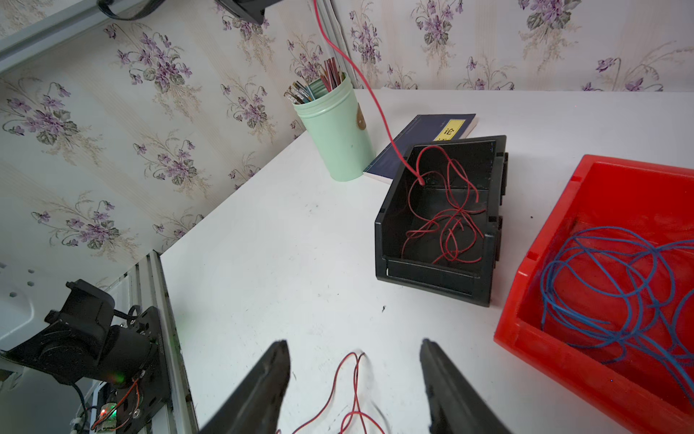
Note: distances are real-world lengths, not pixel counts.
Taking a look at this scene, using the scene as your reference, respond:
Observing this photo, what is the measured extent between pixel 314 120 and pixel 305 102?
0.046 meters

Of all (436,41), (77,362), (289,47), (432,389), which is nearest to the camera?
(432,389)

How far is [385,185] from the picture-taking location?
1.431 ft

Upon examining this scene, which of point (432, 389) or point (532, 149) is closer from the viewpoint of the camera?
point (432, 389)

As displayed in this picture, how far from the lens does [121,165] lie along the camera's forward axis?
534 millimetres

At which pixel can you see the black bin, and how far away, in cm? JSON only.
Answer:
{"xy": [432, 275], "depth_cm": 25.6}

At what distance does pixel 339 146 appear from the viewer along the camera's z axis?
17.25 inches

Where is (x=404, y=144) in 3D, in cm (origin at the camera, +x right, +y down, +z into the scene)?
(10.8, -12.9, 47.6)

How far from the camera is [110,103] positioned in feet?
1.619

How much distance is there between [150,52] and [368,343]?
67.1 cm

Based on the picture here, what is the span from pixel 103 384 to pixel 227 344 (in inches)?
9.23

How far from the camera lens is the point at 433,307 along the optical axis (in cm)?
27.4

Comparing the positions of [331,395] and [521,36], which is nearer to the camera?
[331,395]

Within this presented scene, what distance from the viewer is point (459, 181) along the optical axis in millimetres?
352

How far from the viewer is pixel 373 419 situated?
0.232 meters

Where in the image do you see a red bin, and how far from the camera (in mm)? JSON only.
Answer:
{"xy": [562, 360], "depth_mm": 178}

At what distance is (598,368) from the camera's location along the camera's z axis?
164 millimetres

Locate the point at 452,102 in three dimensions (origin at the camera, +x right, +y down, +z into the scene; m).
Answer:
(0.221, -0.226, 0.521)

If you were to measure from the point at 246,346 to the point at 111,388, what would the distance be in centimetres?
23.3
